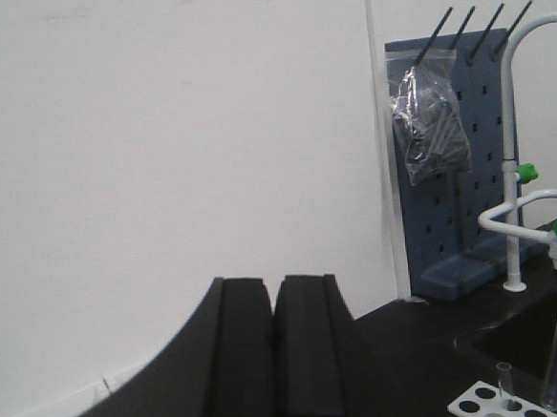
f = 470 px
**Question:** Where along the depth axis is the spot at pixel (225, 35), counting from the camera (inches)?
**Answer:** 30.0 in

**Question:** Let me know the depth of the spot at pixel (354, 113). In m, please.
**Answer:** 0.932 m

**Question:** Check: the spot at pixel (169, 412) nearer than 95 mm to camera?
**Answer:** Yes

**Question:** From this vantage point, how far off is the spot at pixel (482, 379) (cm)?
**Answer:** 76.9 cm

